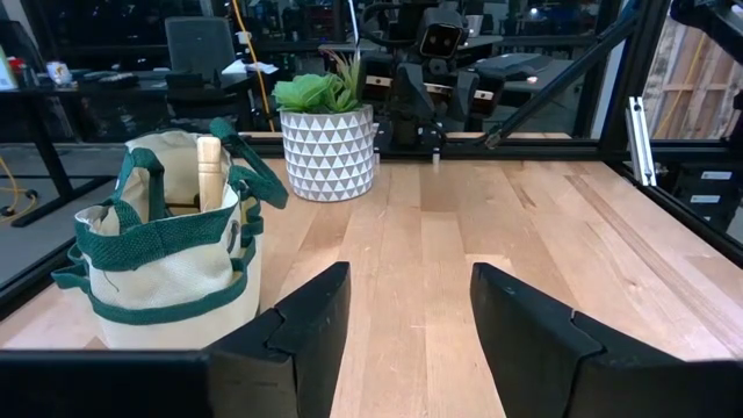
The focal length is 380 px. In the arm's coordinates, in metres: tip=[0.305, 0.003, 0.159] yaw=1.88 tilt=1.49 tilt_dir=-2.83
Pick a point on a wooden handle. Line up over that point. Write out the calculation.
Wooden handle: pixel (207, 173)
Spot straight below the gripper: below the image
Offset right in the image ≈ -0.129 m
Offset up in the image ≈ 0.160 m
Image right, in the arm's axes = (cos(yaw), sin(yaw)) = (cos(1.88), sin(1.88)) = (-0.304, 0.953)
Image up, in the arm's axes = (-sin(yaw), cos(yaw)) = (-0.953, -0.304)
Move = offset right * image right + offset up * image up = -0.129 * (-0.304, 0.953) + 0.160 * (-0.953, -0.304) = (-0.113, -0.172) m
New position = tip + move = (0.305, 0.003) + (-0.113, -0.172) = (0.192, -0.169) m
Length of the move = sqrt((-0.113)^2 + (-0.172)^2) = 0.206 m
Lined up to begin with (within 0.02 m)? 0.206 >= 0.02, so no
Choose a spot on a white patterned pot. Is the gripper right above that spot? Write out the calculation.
White patterned pot: pixel (331, 152)
Spot straight below the gripper: below the image
Offset right in the image ≈ -0.072 m
Offset up in the image ≈ 0.408 m
Image right, in the arm's axes = (cos(yaw), sin(yaw)) = (cos(1.88), sin(1.88)) = (-0.304, 0.953)
Image up, in the arm's axes = (-sin(yaw), cos(yaw)) = (-0.953, -0.304)
Move = offset right * image right + offset up * image up = -0.072 * (-0.304, 0.953) + 0.408 * (-0.953, -0.304) = (-0.367, -0.193) m
New position = tip + move = (0.305, 0.003) + (-0.367, -0.193) = (-0.062, -0.190) m
Length of the move = sqrt((-0.367)^2 + (-0.193)^2) = 0.415 m
Lined up (within 0.02 m)? 0.415 >= 0.02, so no
